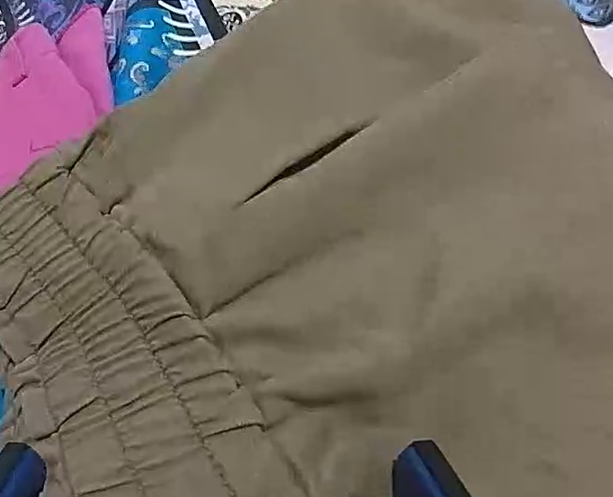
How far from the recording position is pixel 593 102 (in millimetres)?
167

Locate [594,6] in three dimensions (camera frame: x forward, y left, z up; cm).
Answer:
(35.1, -21.8, 18.1)

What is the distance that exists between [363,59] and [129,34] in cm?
11.6

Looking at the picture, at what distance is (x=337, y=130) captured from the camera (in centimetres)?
15.6

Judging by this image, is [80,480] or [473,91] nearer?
[80,480]

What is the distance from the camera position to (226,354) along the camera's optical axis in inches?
4.63

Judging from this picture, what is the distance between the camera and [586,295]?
0.124 m

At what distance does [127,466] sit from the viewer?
10.3cm

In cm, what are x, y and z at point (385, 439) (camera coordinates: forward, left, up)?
(10.6, -1.6, -3.7)

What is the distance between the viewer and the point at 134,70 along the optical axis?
0.728 ft

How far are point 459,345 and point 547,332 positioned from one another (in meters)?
0.023

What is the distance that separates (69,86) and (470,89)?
0.172 meters

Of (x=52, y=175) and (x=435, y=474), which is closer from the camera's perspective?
(x=435, y=474)

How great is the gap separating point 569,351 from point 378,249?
0.051 m

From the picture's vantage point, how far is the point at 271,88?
0.570ft

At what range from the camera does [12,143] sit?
0.220m

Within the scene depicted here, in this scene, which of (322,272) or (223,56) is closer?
(322,272)
